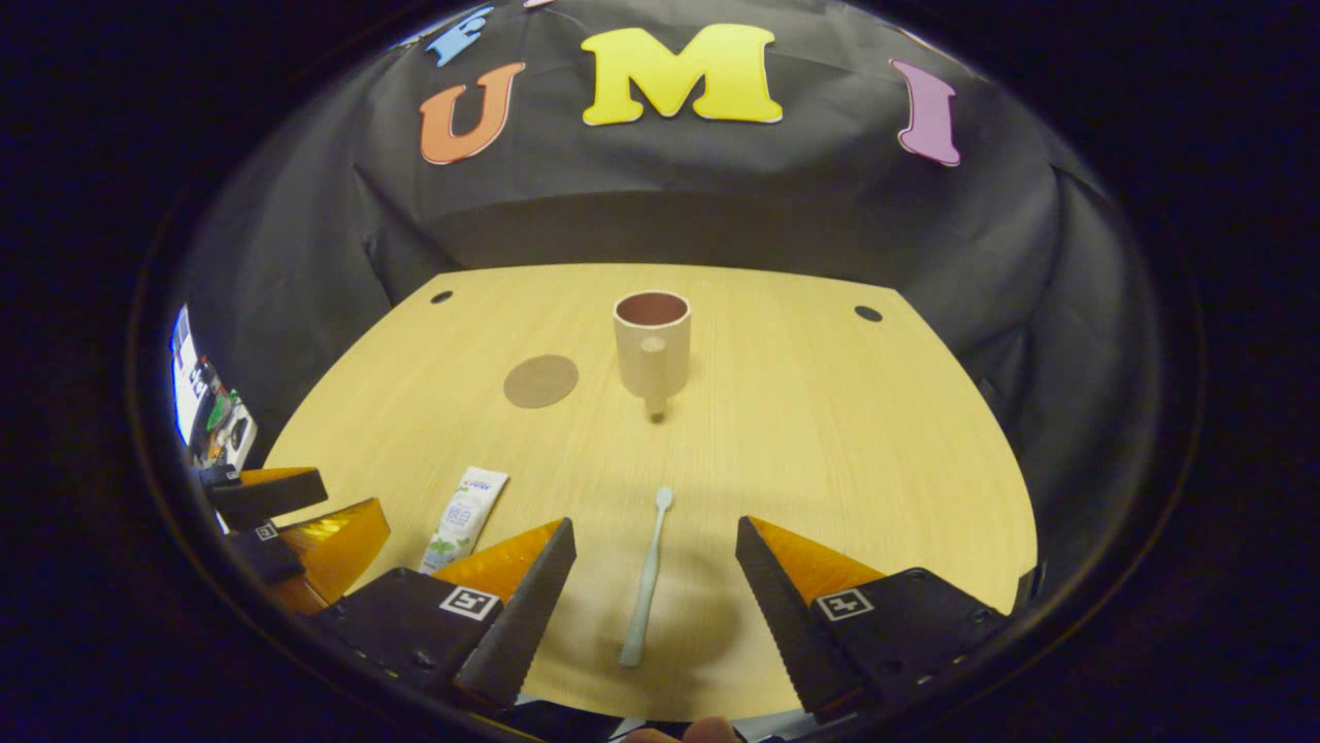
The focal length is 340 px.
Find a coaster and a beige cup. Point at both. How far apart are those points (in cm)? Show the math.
Coaster: pixel (538, 383), depth ≈ 38.8 cm
Beige cup: pixel (653, 313), depth ≈ 35.1 cm
Gap in the image plane ≈ 15.9 cm
Depth gap = 38.8 − 35.1 = 3.7 cm
Distance = √(gap in the image plane² + depth gap²) = √(15.9² + 3.7²) = 16.3 cm
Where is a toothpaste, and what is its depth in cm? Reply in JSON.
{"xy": [483, 483], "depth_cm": 27.9}
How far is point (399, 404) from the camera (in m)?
0.378
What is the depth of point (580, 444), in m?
0.319
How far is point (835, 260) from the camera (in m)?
0.530
